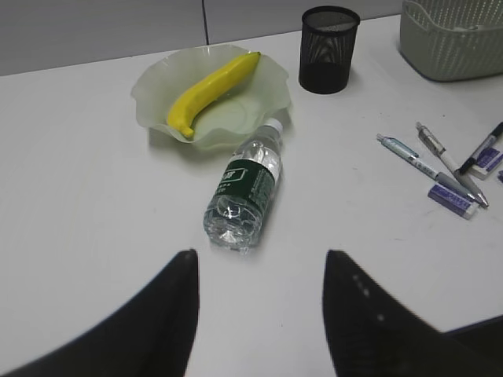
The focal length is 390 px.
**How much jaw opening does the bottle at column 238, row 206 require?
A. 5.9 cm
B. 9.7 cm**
A

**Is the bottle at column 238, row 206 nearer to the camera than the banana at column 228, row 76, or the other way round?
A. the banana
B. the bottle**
B

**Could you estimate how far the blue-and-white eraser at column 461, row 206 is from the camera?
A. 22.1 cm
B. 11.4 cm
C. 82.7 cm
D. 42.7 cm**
D

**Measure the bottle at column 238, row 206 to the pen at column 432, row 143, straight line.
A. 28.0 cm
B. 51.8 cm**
A

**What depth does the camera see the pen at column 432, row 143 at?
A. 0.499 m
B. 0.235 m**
A

